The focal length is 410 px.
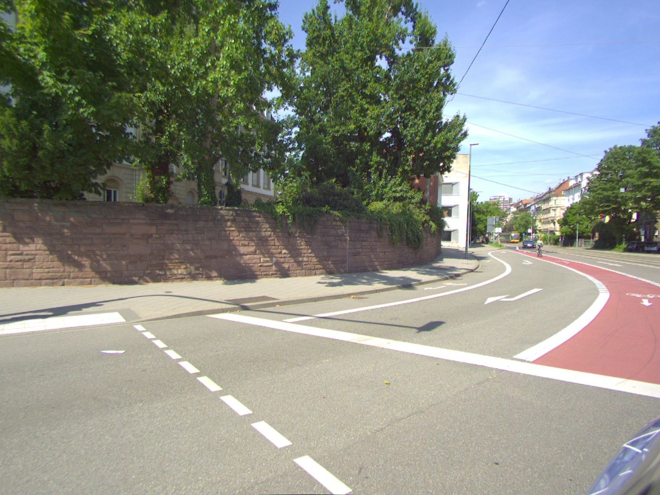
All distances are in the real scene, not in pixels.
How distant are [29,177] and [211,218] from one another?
4.94m

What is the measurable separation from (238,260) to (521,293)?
8934 millimetres

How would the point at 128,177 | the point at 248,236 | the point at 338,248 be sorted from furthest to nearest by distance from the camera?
the point at 128,177 → the point at 338,248 → the point at 248,236

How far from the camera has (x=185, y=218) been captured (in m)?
12.6

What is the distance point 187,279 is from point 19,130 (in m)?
5.76

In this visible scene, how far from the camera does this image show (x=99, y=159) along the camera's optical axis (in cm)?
1236

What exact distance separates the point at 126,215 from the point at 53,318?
4.83m

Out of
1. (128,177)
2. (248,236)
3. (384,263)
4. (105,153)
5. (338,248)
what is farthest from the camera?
(128,177)

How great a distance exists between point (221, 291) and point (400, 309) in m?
4.91

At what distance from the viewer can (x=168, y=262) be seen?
1241 centimetres

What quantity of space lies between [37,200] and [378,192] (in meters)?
20.2

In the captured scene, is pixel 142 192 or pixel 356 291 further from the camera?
pixel 142 192

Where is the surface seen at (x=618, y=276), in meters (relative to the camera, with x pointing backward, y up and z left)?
(-18.46, -1.21, -12.49)

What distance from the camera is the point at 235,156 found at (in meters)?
13.3

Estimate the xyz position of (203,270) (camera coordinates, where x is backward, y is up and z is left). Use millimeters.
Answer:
(-12992, -718, 4085)

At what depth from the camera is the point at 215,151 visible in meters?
12.8

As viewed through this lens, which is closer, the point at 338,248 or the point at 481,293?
the point at 481,293

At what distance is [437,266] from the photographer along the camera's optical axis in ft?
72.4

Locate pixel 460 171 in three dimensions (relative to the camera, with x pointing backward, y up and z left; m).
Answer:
(-62.56, 10.98, -19.49)

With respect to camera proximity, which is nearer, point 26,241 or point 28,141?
point 28,141

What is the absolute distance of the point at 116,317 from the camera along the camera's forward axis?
7.85 m

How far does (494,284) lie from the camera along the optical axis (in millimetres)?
15377

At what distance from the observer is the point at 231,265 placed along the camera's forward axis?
533 inches
